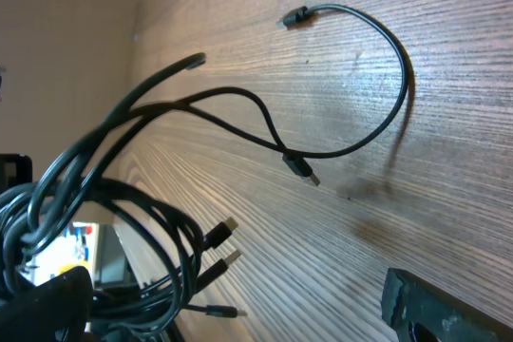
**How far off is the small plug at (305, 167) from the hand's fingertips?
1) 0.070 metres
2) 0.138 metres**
2) 0.138 metres

